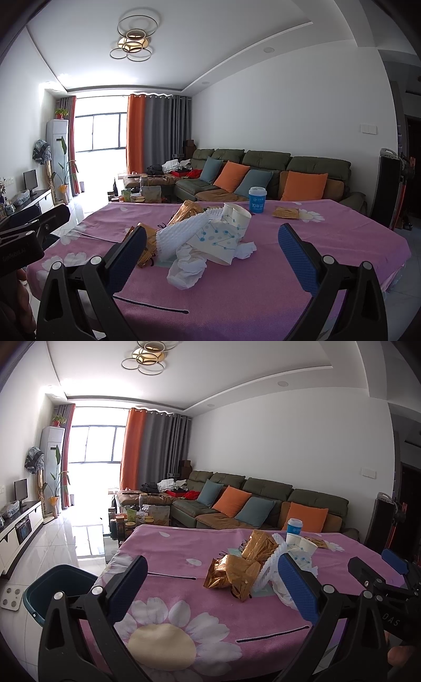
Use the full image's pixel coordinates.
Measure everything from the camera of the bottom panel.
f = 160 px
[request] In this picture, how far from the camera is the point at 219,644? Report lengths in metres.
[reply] 0.15 metres
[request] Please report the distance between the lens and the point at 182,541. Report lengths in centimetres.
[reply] 43 centimetres
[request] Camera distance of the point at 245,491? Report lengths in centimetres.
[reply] 219 centimetres
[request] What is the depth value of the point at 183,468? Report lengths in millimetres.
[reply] 3701 millimetres
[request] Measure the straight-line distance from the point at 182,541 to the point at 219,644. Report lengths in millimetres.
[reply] 307 millimetres
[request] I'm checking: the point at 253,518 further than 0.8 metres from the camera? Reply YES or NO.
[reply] YES
